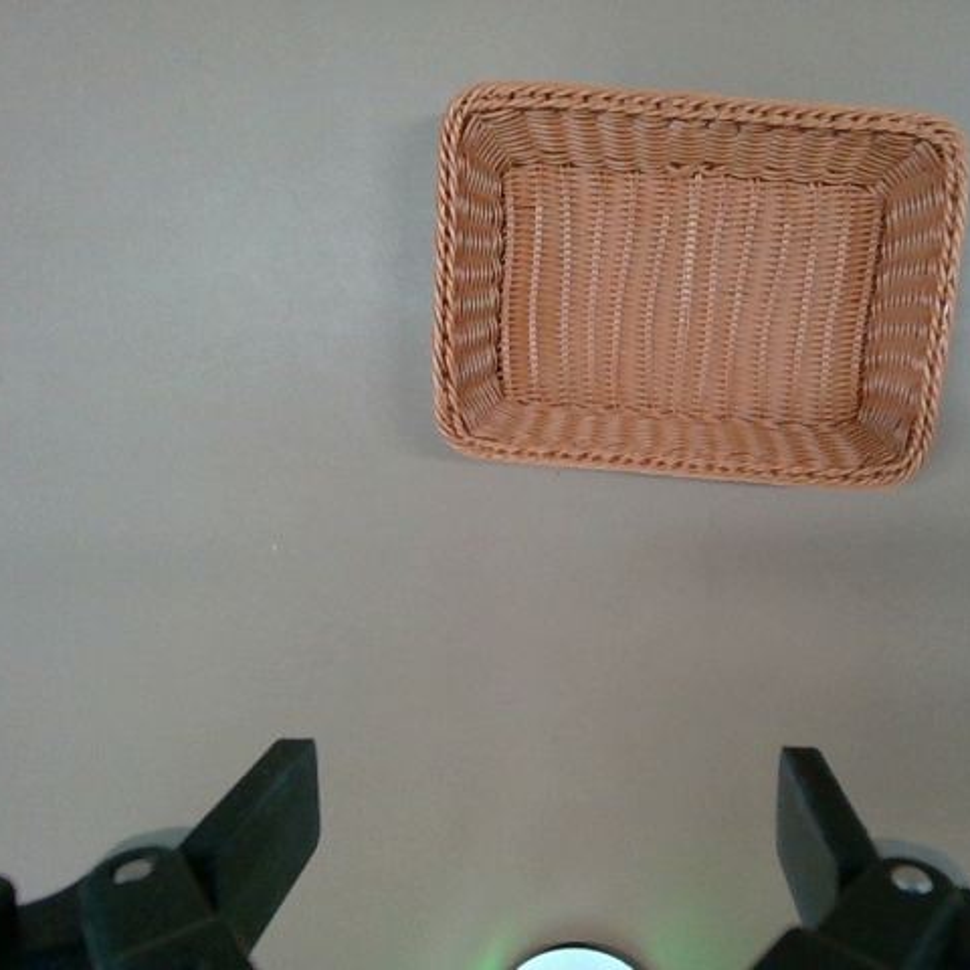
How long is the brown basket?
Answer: ~343 millimeters
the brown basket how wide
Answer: ~245 millimeters
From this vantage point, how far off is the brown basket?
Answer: ~574 millimeters
